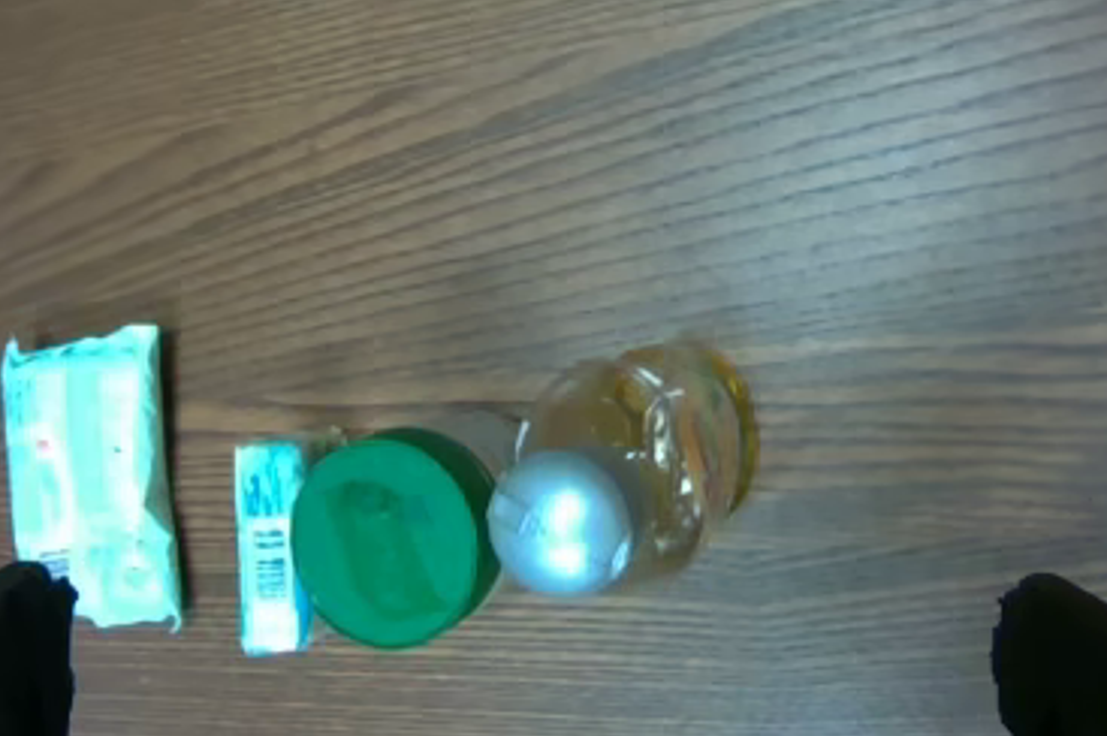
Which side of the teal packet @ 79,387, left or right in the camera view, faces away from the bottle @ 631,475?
left
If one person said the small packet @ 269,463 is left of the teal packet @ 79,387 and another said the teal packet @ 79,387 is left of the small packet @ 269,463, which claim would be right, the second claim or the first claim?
the second claim
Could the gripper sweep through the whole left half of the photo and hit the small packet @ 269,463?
yes
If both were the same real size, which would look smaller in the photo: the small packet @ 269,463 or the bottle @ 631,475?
the small packet
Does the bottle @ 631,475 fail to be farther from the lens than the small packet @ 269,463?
yes
